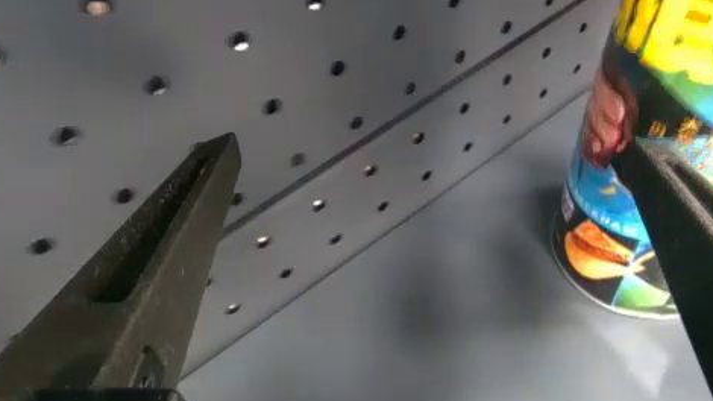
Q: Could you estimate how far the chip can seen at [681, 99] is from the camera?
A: 4.5 inches.
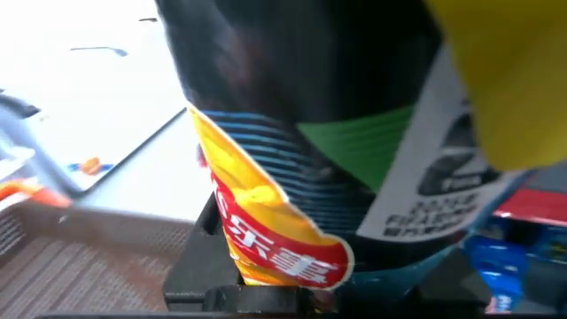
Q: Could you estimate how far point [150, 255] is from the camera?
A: 20.5 inches.
